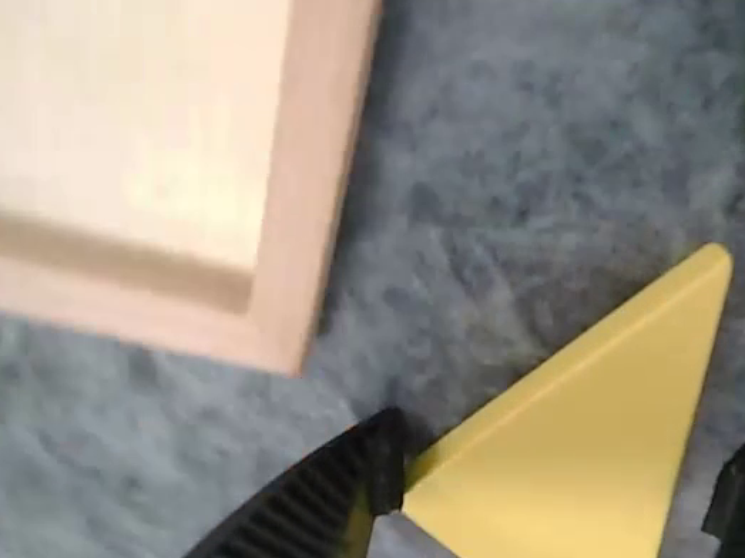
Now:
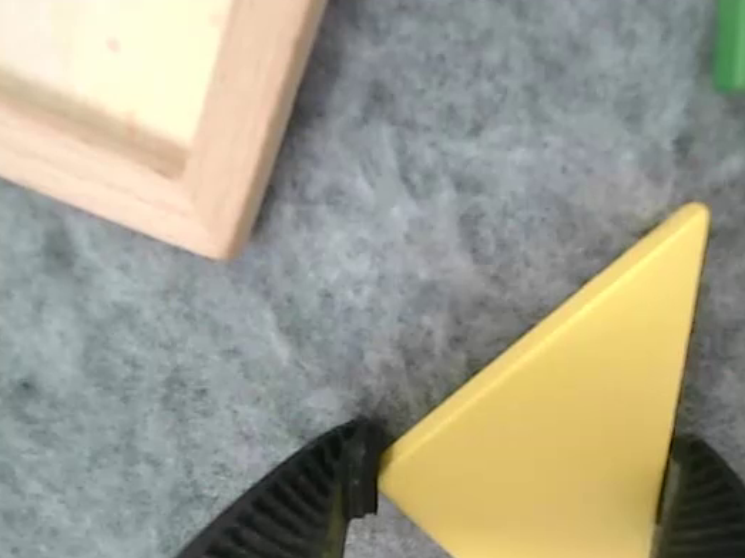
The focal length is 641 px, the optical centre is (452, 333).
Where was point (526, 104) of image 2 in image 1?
[569, 187]
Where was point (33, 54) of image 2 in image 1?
[88, 208]
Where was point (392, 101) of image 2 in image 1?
[436, 202]
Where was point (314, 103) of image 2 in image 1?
[361, 215]
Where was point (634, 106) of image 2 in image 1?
[679, 170]
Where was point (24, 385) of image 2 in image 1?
[130, 480]
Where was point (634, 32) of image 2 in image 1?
[673, 104]
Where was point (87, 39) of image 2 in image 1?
[137, 188]
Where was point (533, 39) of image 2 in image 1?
[570, 124]
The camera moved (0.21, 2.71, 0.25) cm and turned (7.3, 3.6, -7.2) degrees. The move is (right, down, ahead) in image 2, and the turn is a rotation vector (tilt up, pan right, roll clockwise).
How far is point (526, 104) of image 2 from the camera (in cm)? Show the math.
Match in image 1: (569, 187)
Lens distortion: small
Corrected for the turn = (569, 187) rotated by (-7.3, -3.6, 7.2) degrees = (538, 285)
Parallax in y = 285 − 104 = 181 px
Pixels from centre = 285 − 333 = -48 px
Depth = (focal length × move down − pixels from centre × move ahead) / parallax = (641 × 2.71 − (-48) × 0.25) / 181 = (1737.11 − (-12)) / 181 = 1749.11 / 181 = 9.7 cm
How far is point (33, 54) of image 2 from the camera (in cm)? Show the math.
Match in image 1: (88, 208)
Lens distortion: small
Corrected for the turn = (88, 208) rotated by (-7.3, -3.6, 7.2) degrees = (55, 240)
Parallax in y = 240 − 54 = 186 px
Pixels from centre = 240 − 333 = -93 px
Depth = (focal length × move down − pixels from centre × move ahead) / parallax = (641 × 2.71 − (-93) × 0.25) / 186 = (1737.11 − (-23.25)) / 186 = 1760.36 / 186 = 9.5 cm
